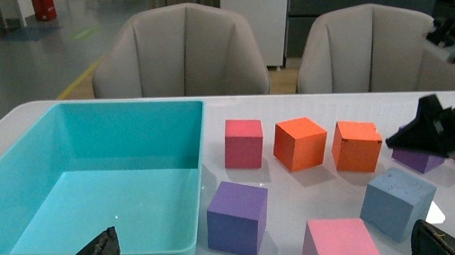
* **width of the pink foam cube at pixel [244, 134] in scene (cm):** 5.7
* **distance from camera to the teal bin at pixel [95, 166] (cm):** 58.7
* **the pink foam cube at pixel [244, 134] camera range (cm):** 55.4
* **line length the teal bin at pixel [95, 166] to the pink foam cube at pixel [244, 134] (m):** 0.248
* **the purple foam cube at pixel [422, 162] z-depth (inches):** 21.9
